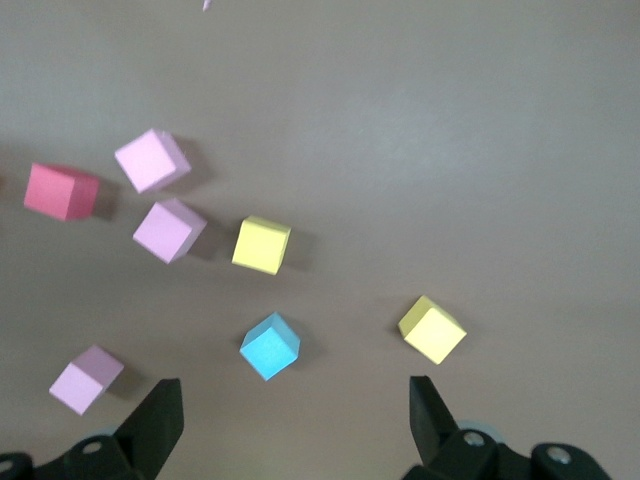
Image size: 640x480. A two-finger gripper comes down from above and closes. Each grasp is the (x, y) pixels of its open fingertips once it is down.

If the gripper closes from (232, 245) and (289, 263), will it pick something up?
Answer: Yes

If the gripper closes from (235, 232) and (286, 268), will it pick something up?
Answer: Yes

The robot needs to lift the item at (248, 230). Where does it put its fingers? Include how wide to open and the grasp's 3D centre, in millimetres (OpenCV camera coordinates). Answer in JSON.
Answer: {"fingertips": [[235, 235], [290, 251]], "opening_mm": 82, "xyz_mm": [-84, 3, 550]}

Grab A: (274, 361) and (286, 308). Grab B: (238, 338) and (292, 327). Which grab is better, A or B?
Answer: B

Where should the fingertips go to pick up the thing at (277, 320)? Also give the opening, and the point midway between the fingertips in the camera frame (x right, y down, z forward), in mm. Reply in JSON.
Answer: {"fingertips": [[254, 321], [306, 348]], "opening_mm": 87, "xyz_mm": [-62, 139, 572]}

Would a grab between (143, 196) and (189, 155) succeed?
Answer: Yes

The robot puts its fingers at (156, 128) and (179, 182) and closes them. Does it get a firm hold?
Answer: Yes

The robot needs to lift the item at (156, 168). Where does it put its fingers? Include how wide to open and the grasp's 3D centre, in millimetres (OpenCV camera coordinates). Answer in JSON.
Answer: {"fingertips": [[131, 140], [181, 183]], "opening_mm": 89, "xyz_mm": [-230, -110, 534]}

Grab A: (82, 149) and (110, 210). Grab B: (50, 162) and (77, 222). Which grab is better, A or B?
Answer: B

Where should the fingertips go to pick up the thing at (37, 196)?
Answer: [[61, 160], [72, 223]]

